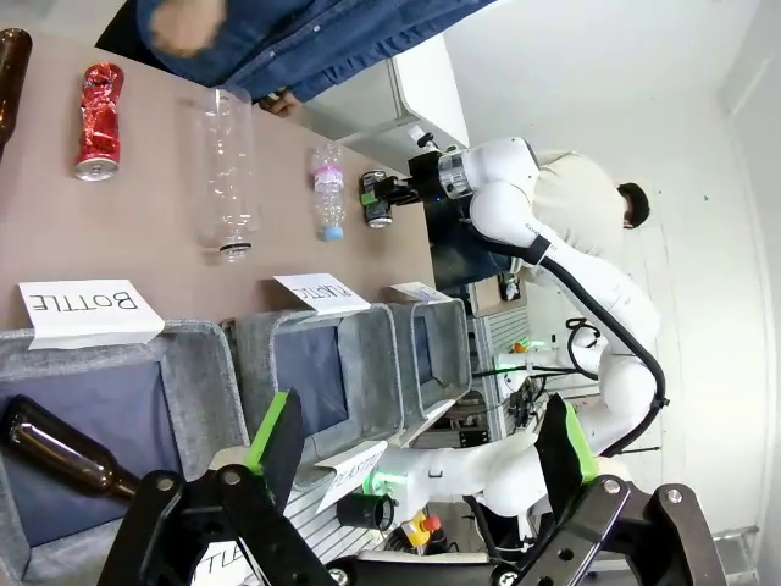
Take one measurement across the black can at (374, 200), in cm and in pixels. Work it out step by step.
Actual size ≈ 11.8 cm
Edges: (370, 170), (379, 227)
Size in the image = sqrt((379 - 370)^2 + (227 - 170)^2) = 58 px
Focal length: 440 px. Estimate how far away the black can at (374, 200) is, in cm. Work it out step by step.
Depth = focal length * actual size / size in the image = 440 * 11.8 / 58 = 89.5 cm
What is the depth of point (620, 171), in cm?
250.7
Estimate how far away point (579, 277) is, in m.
0.627
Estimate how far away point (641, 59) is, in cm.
191.6
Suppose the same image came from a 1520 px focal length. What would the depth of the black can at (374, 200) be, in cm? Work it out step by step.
Depth = focal length * actual size / size in the image = 1520 * 11.8 / 58 = 309.2 cm
